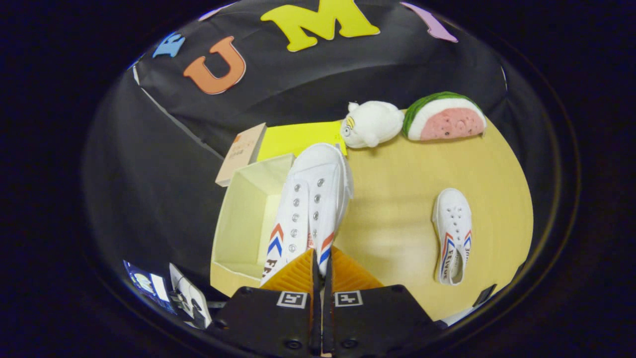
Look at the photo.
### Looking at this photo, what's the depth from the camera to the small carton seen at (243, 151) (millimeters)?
It's 513 millimeters away.

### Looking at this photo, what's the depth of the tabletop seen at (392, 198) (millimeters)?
It's 359 millimeters away.

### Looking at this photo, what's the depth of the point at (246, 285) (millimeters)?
It's 364 millimeters away.

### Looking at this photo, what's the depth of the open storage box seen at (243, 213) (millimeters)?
It's 388 millimeters away.

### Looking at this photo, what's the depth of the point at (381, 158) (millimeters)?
It's 429 millimeters away.

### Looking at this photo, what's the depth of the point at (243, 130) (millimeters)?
It's 709 millimeters away.

